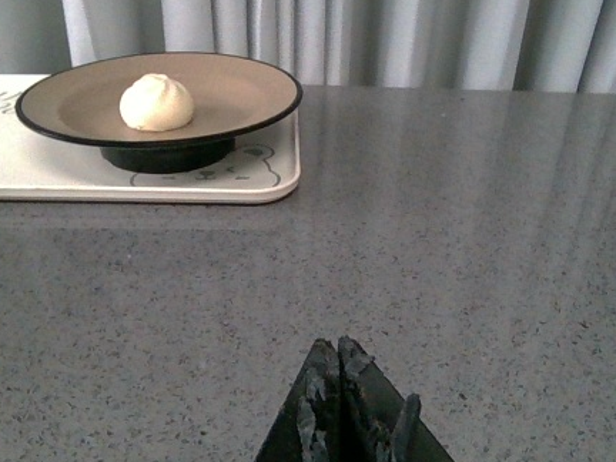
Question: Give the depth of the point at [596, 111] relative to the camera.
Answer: It's 23.7 inches away.

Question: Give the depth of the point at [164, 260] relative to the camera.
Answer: It's 13.3 inches away.

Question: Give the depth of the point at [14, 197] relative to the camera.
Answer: It's 15.3 inches away.

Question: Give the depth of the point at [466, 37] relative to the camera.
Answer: It's 25.6 inches away.

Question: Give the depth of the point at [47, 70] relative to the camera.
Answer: It's 26.3 inches away.

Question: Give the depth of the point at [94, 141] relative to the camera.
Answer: It's 14.2 inches away.

